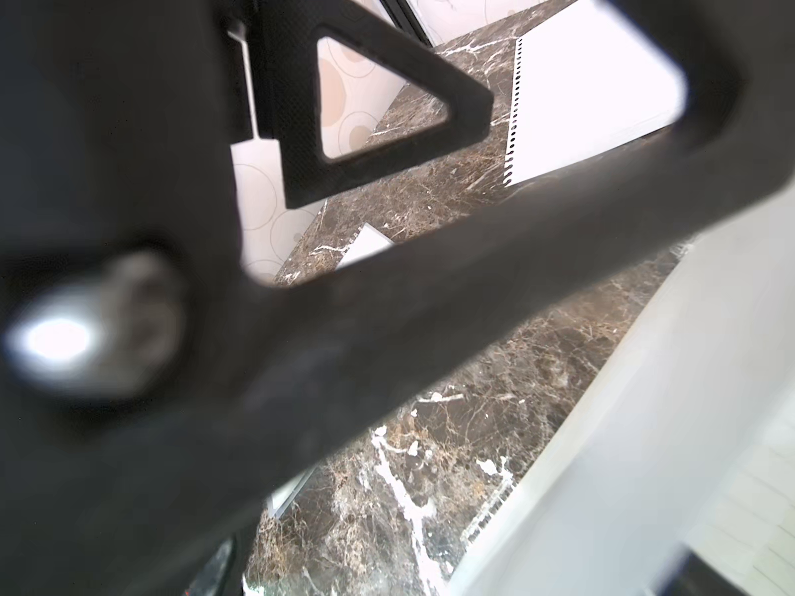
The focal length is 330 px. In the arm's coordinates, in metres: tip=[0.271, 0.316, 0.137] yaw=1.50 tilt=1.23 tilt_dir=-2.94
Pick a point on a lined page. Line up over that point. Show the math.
Lined page: at (793, 464)
Going straight down, the gripper lands at: (561, 530)
Offset right in the image ≈ 0.098 m
Offset up in the image ≈ 0.017 m
Image right, in the arm's axes = (cos(yaw), sin(yaw)) = (cos(1.50), sin(1.50)) = (0.071, 0.997)
Image up, in the arm's axes = (-sin(yaw), cos(yaw)) = (-0.997, 0.071)
Move = offset right * image right + offset up * image up = 0.098 * (0.071, 0.997) + 0.017 * (-0.997, 0.071) = (-0.010, 0.099) m
New position = tip + move = (0.271, 0.316) + (-0.010, 0.099) = (0.261, 0.415) m
Length of the move = sqrt((-0.010)^2 + 0.099^2) = 0.100 m
Lined up already (within 0.02 m)? 0.100 >= 0.02, so no
